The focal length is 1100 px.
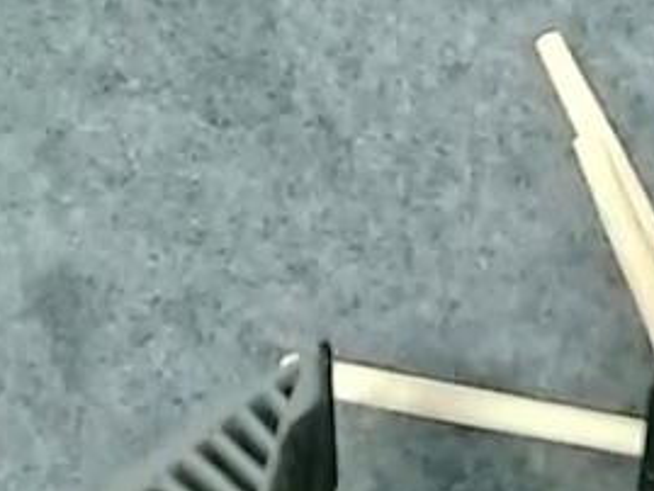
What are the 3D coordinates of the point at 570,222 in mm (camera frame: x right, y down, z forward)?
(39, -4, 172)

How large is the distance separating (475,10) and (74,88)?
6.5 centimetres

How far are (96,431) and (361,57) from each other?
71 mm

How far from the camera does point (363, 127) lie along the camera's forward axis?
0.573 ft

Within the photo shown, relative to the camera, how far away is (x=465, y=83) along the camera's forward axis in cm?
17.8

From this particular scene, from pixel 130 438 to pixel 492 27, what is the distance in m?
0.09

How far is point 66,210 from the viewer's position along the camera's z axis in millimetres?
169

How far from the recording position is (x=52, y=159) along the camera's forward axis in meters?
0.17

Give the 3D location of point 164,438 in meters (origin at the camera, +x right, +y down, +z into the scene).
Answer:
(-0.023, 0.028, 0.161)

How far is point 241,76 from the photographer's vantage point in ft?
0.58

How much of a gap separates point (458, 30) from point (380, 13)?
0.01 m

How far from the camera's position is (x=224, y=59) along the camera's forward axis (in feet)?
0.58

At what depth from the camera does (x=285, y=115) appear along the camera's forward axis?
0.17 metres

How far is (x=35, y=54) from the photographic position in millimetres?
175

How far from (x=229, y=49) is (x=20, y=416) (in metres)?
0.06

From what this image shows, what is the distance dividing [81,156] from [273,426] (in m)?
0.07

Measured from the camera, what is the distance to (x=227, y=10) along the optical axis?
7.03 inches

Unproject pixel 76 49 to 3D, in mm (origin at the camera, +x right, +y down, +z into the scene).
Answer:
(-38, -30, 176)
